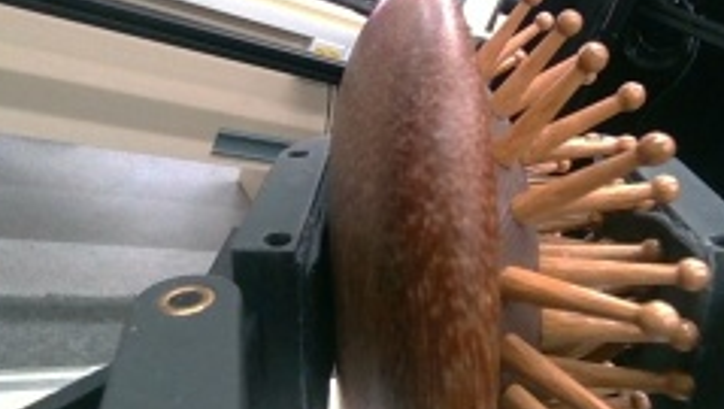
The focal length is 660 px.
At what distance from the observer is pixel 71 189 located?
1821mm

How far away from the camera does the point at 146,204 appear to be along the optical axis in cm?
190.6

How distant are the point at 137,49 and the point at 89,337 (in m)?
0.592

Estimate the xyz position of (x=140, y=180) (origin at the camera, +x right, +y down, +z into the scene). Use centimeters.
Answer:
(-65.4, -7.6, 200.2)

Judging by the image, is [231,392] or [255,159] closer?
[231,392]

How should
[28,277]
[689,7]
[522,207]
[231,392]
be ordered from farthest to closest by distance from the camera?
[28,277] → [689,7] → [522,207] → [231,392]

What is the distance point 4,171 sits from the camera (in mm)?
1776

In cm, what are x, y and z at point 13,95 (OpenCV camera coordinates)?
(-65.9, -20.9, 127.5)

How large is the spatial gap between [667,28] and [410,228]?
57.21 inches

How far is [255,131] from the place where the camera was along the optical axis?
1536mm

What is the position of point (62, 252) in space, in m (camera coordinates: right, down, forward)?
(-0.693, 0.109, 1.584)

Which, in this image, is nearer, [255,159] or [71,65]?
[71,65]

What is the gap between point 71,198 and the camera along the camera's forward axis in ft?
5.857

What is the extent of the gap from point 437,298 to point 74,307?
1.531 metres

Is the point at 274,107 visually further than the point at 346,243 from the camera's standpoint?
Yes

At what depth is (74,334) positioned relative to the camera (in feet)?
4.567

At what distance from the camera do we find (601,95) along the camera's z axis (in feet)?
4.678

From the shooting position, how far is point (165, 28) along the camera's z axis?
0.989 meters

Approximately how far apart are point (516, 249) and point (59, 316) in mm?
1492

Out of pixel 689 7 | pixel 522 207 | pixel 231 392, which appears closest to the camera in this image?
pixel 231 392

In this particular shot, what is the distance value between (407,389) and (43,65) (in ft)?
4.483

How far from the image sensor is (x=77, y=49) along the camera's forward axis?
1.268 metres
